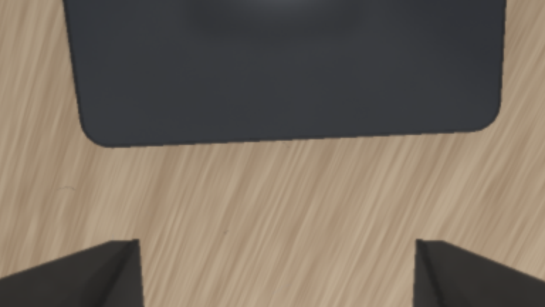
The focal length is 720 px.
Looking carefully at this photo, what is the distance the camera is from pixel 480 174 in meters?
0.263

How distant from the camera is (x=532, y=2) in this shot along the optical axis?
24.2 centimetres

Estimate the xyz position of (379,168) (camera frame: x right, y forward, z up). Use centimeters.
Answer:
(3.9, 26.3, -0.6)

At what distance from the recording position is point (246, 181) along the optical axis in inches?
10.42

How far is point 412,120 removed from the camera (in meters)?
0.248

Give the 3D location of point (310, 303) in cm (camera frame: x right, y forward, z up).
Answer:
(1.5, 28.1, -5.8)

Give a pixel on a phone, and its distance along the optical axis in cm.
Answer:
(285,33), 23.9 cm

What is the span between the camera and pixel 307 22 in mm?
237

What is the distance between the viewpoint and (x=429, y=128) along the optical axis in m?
0.249

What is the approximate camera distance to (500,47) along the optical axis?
240 mm

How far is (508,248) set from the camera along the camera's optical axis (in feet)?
0.895
